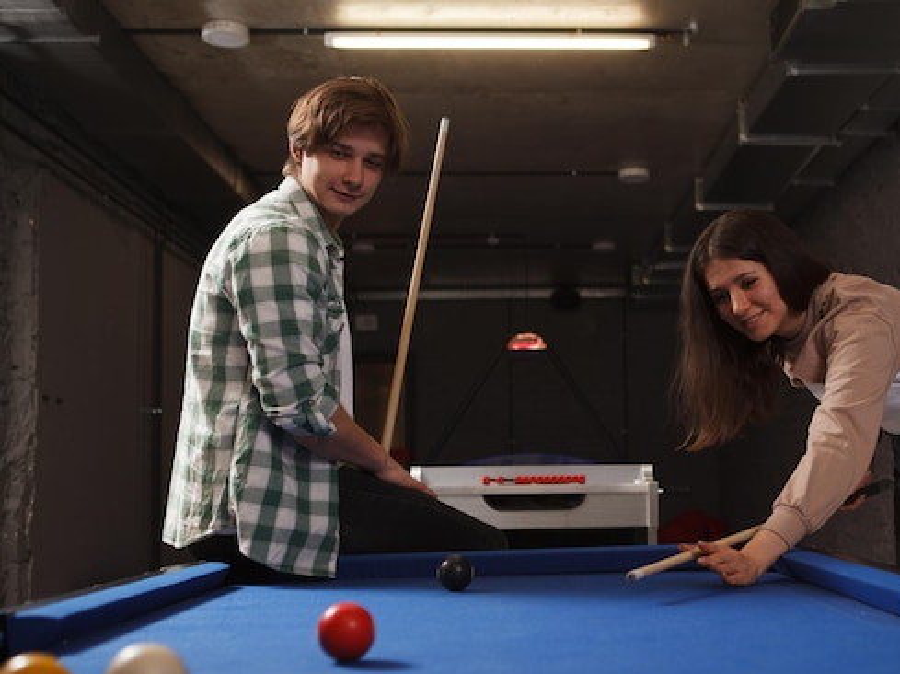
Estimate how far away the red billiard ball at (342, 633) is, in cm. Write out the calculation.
Edges: (346, 601), (346, 664)
True size ≈ 7.2 cm
Size in the image = 664 - 601 = 63 px
Focal length ≈ 1080 px
Distance from the camera = focal length * true size / size in the image = 1080 * 7.2 / 63 = 123.4 cm
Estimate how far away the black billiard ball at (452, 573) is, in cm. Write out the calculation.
Edges: (455, 554), (455, 592)
True size ≈ 7.1 cm
Size in the image = 592 - 554 = 38 px
Distance from the camera = focal length * true size / size in the image = 1080 * 7.1 / 38 = 201.8 cm
